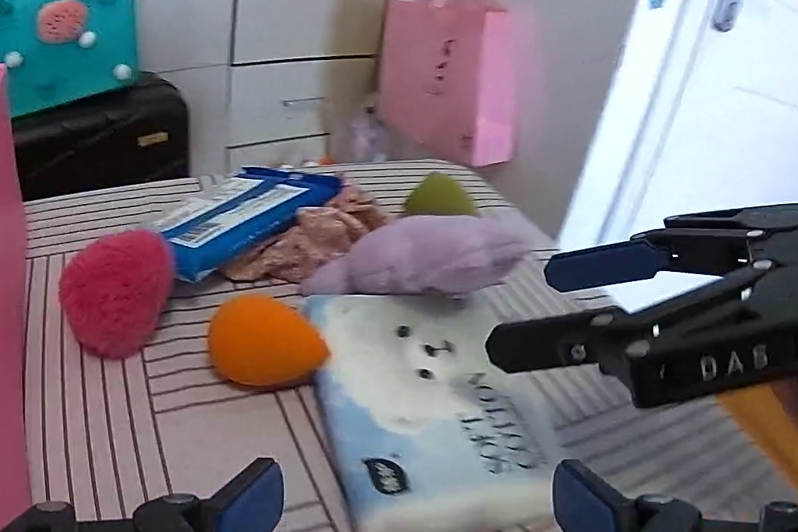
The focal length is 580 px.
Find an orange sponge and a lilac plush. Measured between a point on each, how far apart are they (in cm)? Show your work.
Orange sponge: at (263, 341), depth ≈ 23.6 cm
Lilac plush: at (419, 259), depth ≈ 27.3 cm
Offset across the image ≈ 7.5 cm
Depth offset = 27.3 − 23.6 = 3.7 cm
Distance = √(offset across the image² + depth offset²) = √(7.5² + 3.7²) = 8.4 cm
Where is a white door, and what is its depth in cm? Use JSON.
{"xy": [746, 33], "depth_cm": 75.0}
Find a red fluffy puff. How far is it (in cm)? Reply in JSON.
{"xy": [117, 290], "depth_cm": 23.4}
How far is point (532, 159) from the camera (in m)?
0.905
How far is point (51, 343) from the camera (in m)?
0.244
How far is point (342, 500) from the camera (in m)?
0.219
